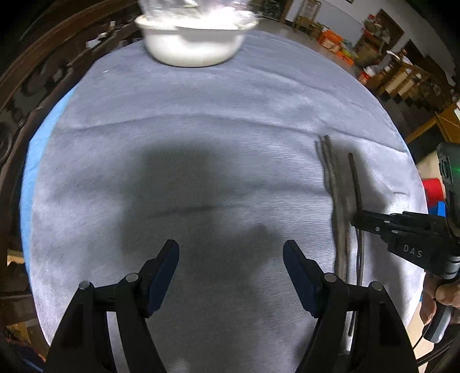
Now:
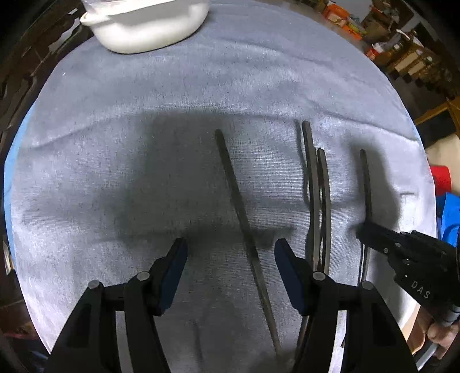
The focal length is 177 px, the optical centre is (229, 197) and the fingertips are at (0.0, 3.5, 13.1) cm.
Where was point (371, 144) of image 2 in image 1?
[368, 153]
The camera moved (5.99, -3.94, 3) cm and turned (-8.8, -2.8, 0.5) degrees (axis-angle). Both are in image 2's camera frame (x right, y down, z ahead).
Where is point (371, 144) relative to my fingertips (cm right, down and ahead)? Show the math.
Same point in image 1: (368, 153)
Lens distortion: large, but it mostly cancels out here
With the camera's turn undone = (368, 153) rotated by (8.8, 2.8, -0.5) degrees = (390, 119)
Shift in y = 119 - 144 = -25 px
Pixels from centre = 119 - 197 = -78 px
Depth = (focal length * move down - pixels from centre * move ahead) / shift = (177 * (-3.94) - (-78) * 3) / (-25) = (-697.38 - (-234)) / (-25) = -463.38 / (-25) = 18.5 cm
Right of the camera ≈ 20.6 cm
Down from the camera ≈ -7.7 cm
Offset = (right, down, depth) - fingertips = (20.6, -7.7, 18.5) - (0.0, 3.5, 13.1) = (20.6, -11.2, 5.4) cm
If I closed now, would that point be between the fingertips? no
